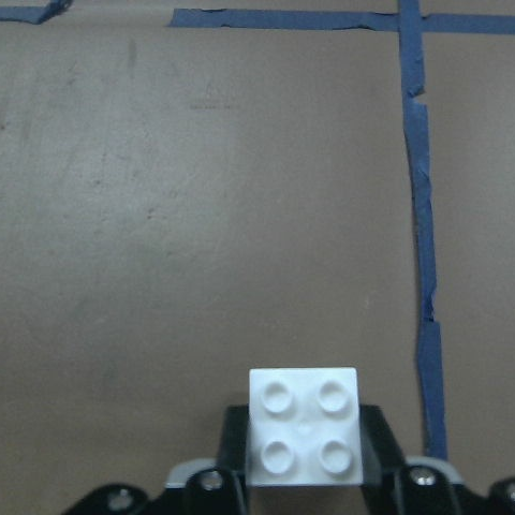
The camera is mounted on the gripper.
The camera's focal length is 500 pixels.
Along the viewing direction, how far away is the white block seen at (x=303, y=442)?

About 141 mm

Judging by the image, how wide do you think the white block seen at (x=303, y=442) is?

About 31 mm

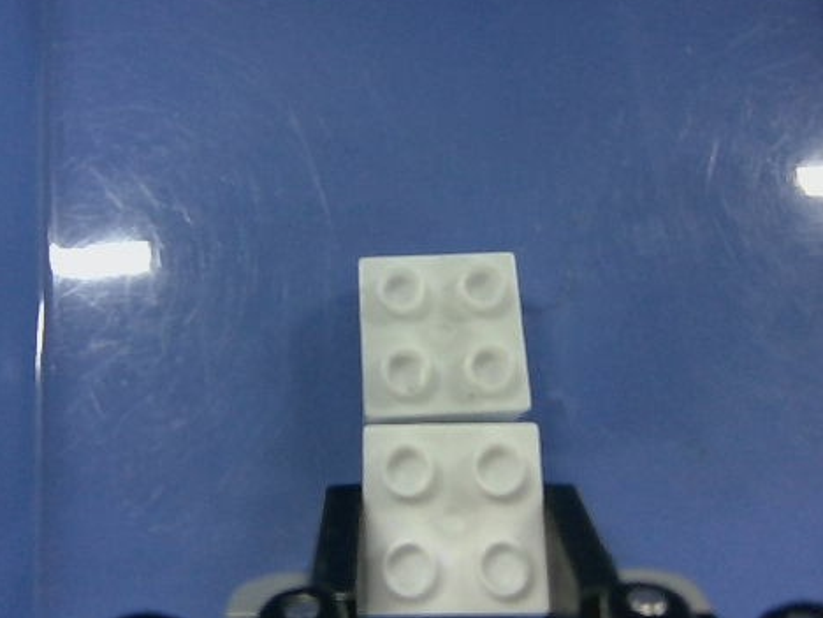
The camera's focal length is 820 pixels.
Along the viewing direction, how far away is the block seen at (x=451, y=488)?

About 146 mm

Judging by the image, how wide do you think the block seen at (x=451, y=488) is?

About 31 mm

